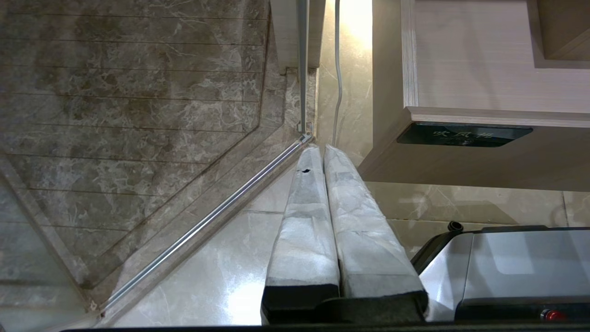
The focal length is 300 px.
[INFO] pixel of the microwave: No microwave in this image
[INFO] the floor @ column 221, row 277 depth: 22 cm
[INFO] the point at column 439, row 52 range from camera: 16 cm
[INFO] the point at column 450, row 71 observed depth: 15 cm
